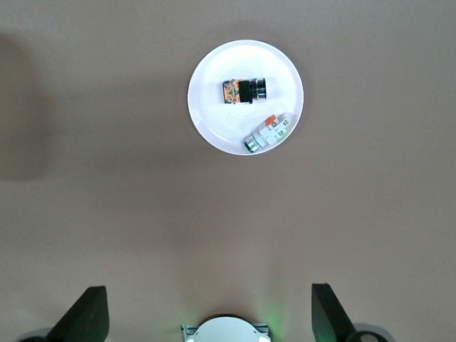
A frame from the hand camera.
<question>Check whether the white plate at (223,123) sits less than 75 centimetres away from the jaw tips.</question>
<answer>Yes</answer>
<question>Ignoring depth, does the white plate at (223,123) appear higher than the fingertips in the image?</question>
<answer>Yes</answer>
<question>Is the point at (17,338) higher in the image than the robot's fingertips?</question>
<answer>No</answer>
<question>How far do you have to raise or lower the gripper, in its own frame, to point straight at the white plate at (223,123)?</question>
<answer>Up: 8.0 centimetres</answer>
